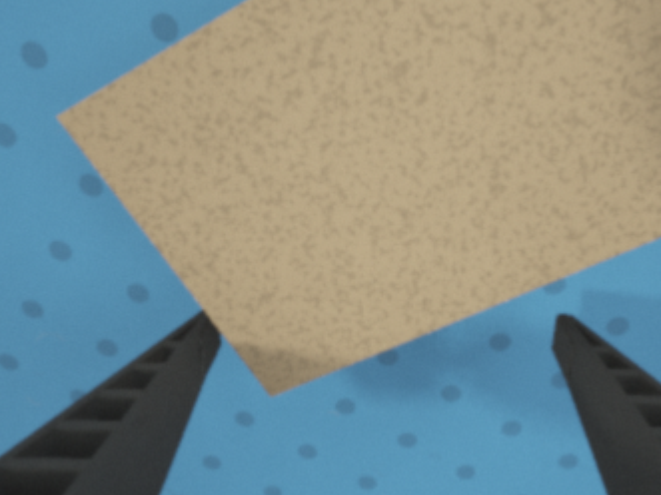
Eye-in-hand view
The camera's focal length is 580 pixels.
Which one is less deep in the scene, the point at (550, 90) or the point at (308, 344)? Tell me briefly.
=> The point at (550, 90), by the look of it.
Figure out the depth difference between the point at (294, 392) and the closer box at (452, 110)
Answer in a sentence.
=> My estimate is 9 cm.
So which is further, the point at (78, 372) or the point at (620, 326)? Answer in a sentence.
=> It would be the point at (78, 372).
At what distance from the camera does the point at (222, 360) appear? Answer in a sentence.
=> It's 21 cm away.
What's the 3D distance the box at (452, 110) to the point at (222, 360)? Tell me briefly.
=> Roughly 13 cm.
In this picture, how far from the camera is the point at (428, 208)? Tell me briefly.
=> Roughly 12 cm from the viewpoint.
how far away is the point at (308, 344) from the point at (550, 90)
Tell me briefly.
=> Best guess: 8 cm.
